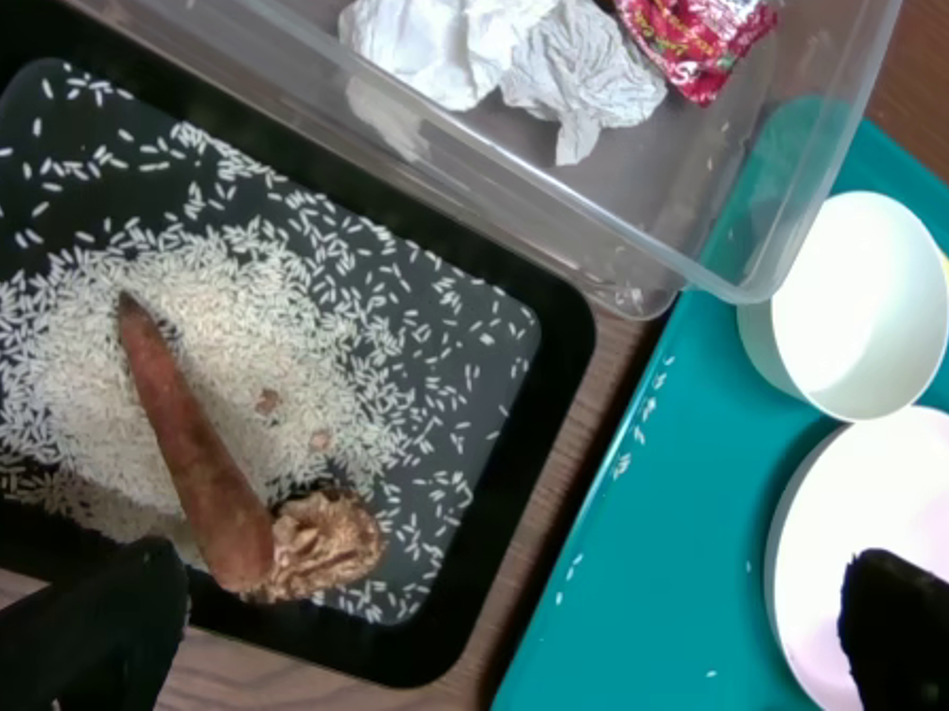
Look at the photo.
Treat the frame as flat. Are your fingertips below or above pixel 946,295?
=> Below
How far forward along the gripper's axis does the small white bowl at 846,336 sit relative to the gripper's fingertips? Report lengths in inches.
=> 11.4 inches
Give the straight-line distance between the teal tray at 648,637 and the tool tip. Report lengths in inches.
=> 12.2 inches
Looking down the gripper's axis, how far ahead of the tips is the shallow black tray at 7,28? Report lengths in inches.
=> 7.9 inches
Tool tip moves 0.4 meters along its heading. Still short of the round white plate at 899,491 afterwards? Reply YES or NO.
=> NO
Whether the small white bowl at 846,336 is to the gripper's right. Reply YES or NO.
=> YES
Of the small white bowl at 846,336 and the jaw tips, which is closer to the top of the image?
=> The small white bowl at 846,336
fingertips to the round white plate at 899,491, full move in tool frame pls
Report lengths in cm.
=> Right: 23.4 centimeters, down: 20.0 centimeters and forward: 26.4 centimeters
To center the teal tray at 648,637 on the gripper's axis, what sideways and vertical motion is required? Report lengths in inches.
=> Right: 2.8 inches and down: 9.3 inches
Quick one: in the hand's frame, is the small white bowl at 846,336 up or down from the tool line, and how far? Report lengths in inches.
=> Down: 4.2 inches
